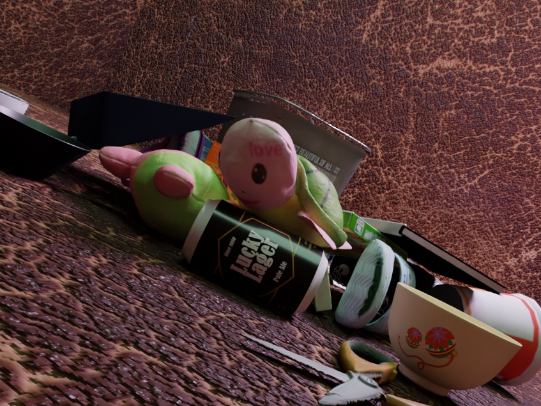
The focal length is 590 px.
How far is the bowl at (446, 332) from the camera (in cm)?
54.5
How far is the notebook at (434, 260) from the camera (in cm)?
79.4
